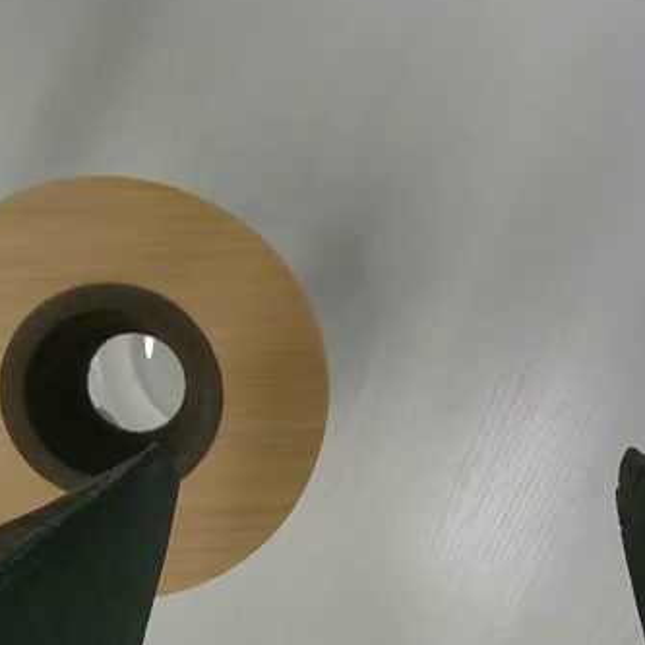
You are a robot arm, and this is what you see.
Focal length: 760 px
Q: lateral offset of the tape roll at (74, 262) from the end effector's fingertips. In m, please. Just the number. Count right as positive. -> -0.090
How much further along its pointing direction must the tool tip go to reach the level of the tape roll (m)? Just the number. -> 0.075
